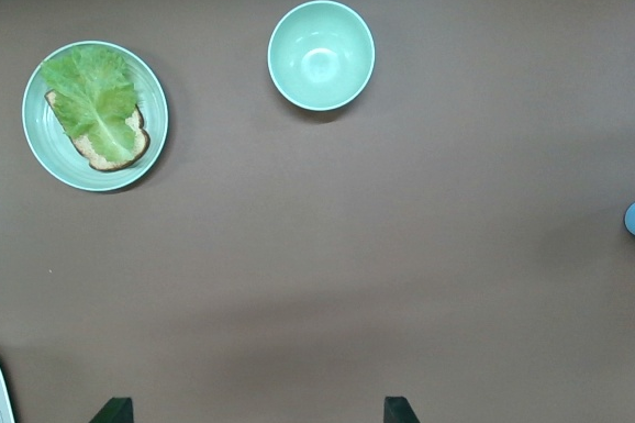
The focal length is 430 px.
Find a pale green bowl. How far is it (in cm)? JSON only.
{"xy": [321, 43], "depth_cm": 57.0}
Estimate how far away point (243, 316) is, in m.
0.63
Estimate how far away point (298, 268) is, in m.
0.62
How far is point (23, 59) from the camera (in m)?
0.59
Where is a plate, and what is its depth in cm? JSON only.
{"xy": [53, 147], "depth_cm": 58.9}
